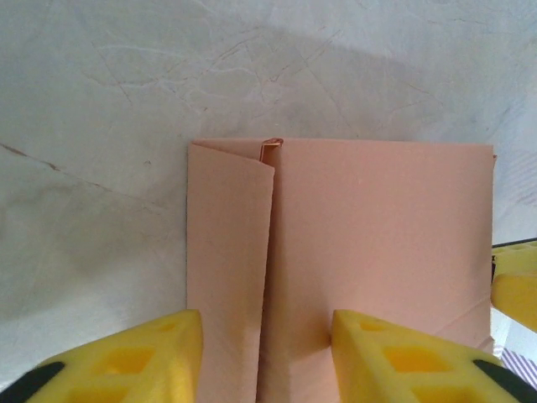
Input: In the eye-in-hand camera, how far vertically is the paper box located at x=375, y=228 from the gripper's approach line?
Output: 1.7cm up
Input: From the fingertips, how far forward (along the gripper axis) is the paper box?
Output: 2.6cm
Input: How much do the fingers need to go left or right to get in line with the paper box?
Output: 3.6cm to the right
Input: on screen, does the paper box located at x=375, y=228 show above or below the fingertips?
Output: above
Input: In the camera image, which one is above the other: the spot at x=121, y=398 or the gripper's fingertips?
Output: the gripper's fingertips
